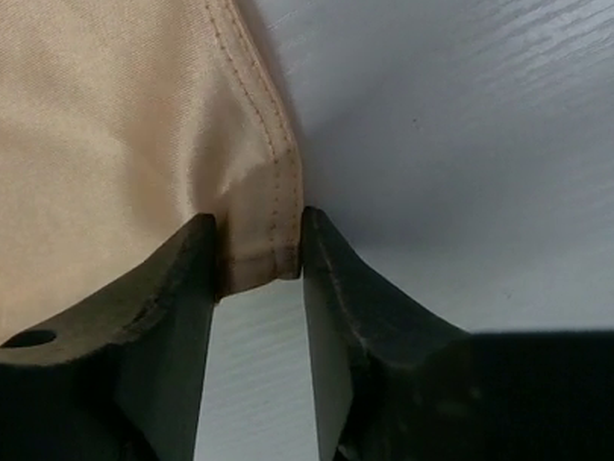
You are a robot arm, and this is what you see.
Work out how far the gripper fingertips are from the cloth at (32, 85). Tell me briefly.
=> The cloth lies roughly 2.6 in from the fingertips.
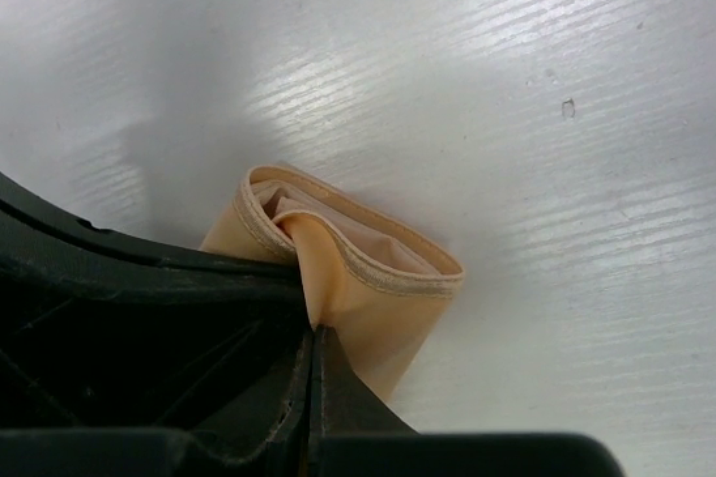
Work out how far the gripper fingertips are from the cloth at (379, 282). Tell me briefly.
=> The cloth lies roughly 1.0 in from the fingertips.
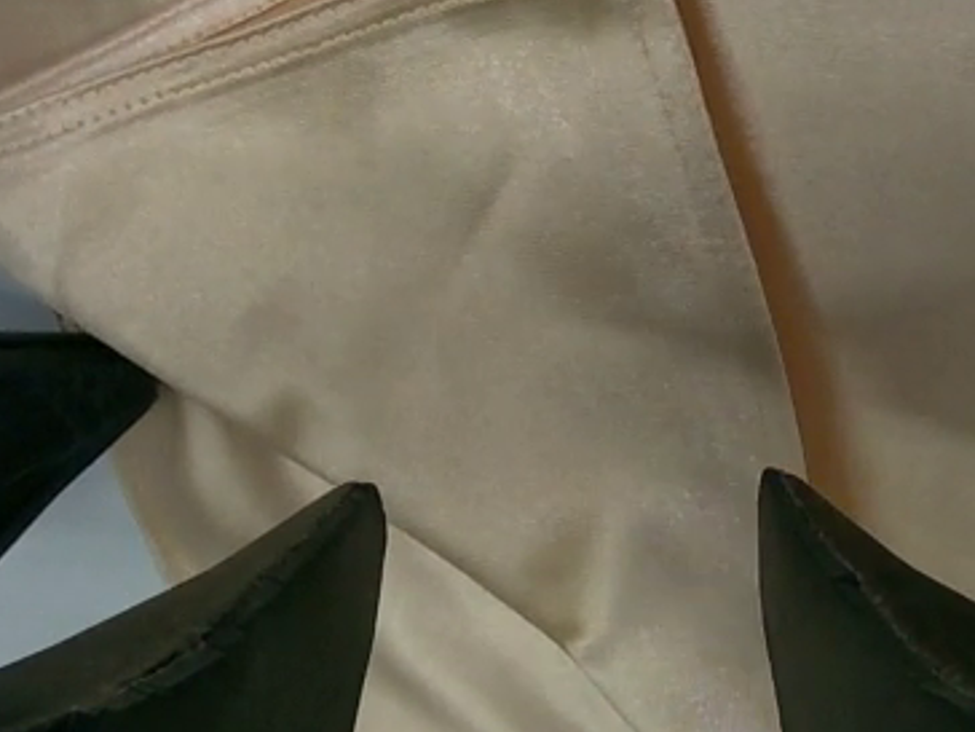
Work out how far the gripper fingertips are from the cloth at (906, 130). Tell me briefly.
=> The cloth lies roughly 2.8 in from the fingertips.
